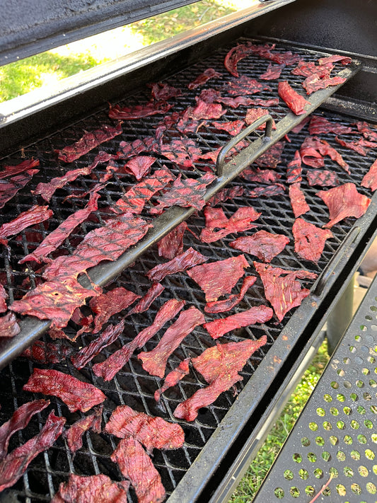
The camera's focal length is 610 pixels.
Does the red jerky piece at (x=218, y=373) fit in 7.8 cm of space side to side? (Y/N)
Y
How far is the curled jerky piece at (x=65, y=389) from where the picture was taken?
77 cm
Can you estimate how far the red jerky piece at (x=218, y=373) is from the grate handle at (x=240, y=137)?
32 cm
